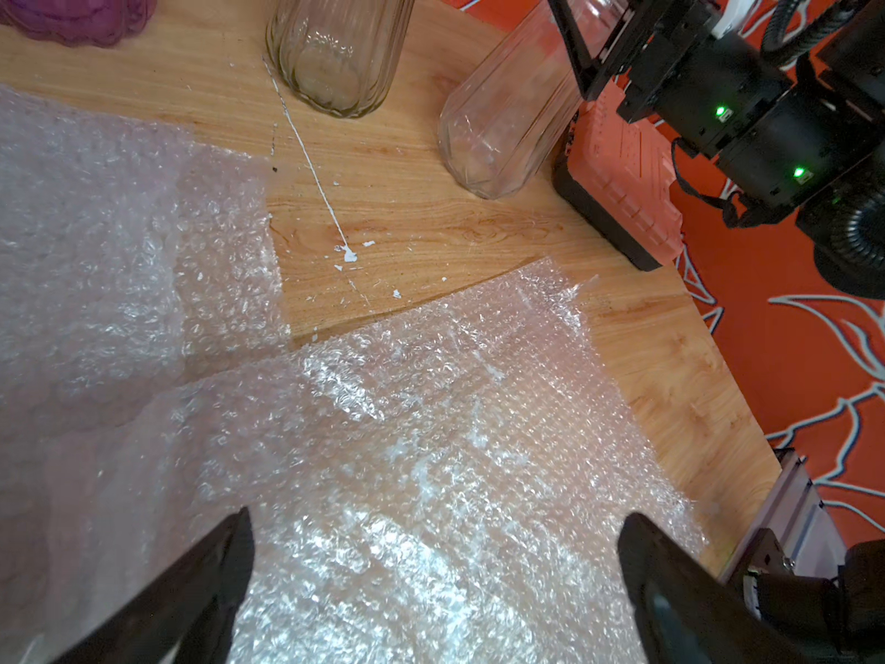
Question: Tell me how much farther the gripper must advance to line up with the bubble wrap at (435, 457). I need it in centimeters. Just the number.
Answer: 11.7

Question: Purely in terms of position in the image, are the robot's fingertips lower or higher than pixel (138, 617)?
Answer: higher

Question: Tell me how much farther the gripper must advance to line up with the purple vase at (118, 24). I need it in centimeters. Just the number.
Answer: 21.1

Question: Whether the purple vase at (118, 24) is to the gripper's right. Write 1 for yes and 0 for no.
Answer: 0

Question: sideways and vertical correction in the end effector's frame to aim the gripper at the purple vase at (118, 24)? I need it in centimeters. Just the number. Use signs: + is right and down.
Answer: -19.2, -13.6

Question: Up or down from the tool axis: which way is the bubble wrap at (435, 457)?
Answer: down

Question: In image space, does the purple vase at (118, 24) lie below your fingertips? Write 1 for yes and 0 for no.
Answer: 0

